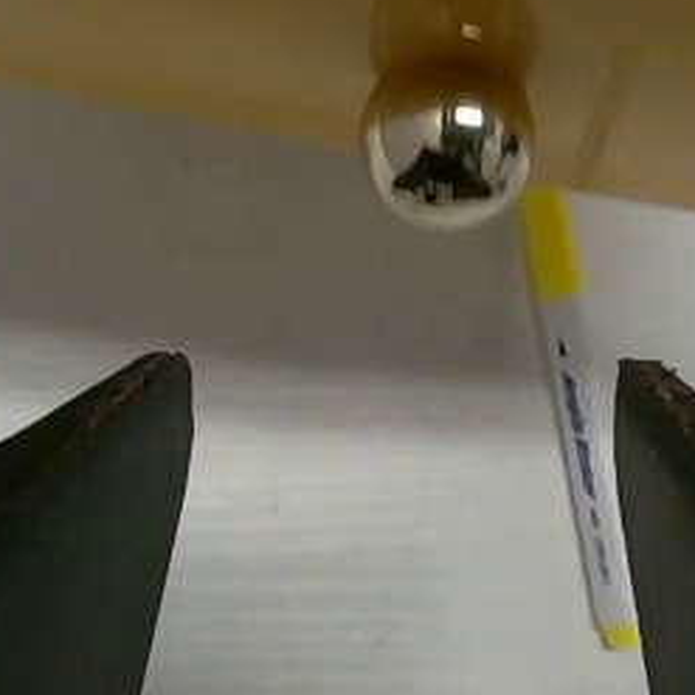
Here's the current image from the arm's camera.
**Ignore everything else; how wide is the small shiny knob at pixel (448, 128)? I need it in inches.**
0.9

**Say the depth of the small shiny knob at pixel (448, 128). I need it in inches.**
5.4

